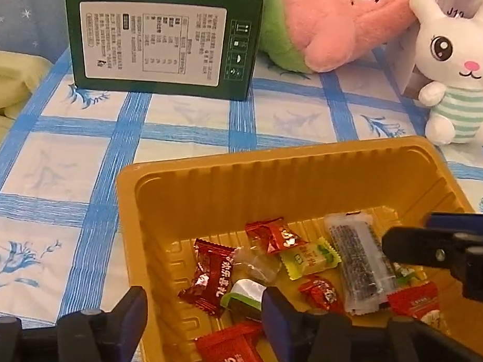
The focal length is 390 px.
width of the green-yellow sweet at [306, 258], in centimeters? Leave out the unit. 2.6
